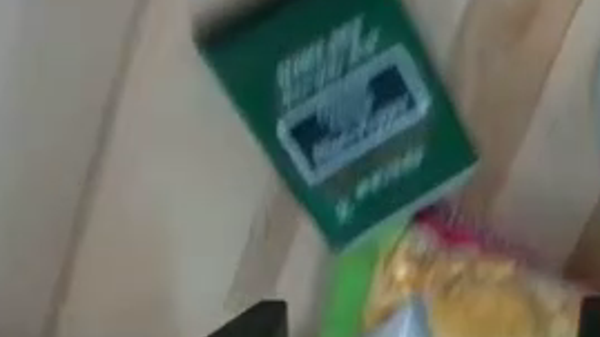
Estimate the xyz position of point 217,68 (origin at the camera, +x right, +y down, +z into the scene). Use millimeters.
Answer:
(-22, -28, 205)

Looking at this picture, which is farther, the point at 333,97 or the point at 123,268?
the point at 123,268

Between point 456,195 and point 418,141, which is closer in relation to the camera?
point 418,141

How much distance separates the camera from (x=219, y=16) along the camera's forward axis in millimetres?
230

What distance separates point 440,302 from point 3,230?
0.477 feet

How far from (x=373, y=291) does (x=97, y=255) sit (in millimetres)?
96

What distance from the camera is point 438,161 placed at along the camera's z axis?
0.23 meters

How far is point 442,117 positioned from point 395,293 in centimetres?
6.0

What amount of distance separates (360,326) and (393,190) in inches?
1.96

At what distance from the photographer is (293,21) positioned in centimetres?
20.4

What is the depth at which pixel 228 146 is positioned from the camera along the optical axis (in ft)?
0.81

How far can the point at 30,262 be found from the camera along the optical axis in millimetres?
252

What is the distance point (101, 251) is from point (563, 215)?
0.18 metres

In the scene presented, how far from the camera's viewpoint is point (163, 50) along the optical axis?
0.761ft

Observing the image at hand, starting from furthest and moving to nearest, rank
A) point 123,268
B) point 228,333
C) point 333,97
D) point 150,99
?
point 123,268 > point 150,99 > point 333,97 > point 228,333

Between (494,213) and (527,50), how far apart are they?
0.06 meters

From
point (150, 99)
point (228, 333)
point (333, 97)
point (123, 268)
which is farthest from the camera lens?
point (123, 268)

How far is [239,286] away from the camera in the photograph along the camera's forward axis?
0.884 ft

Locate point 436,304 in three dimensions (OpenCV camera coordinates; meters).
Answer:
(0.045, 0.045, 0.233)

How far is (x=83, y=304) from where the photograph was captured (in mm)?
262

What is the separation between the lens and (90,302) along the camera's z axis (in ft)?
0.86

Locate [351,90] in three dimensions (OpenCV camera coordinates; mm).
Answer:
(16, -23, 214)
